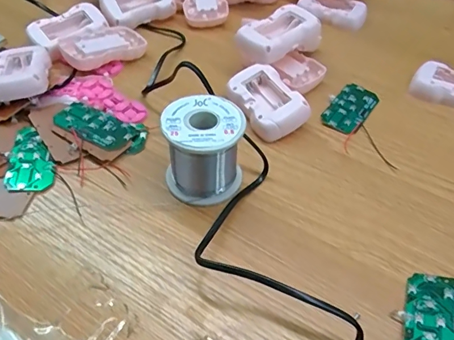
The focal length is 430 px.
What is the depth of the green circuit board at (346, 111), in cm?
43.3
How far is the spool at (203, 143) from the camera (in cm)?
34.4
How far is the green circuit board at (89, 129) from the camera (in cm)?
39.8
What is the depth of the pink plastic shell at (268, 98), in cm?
41.7
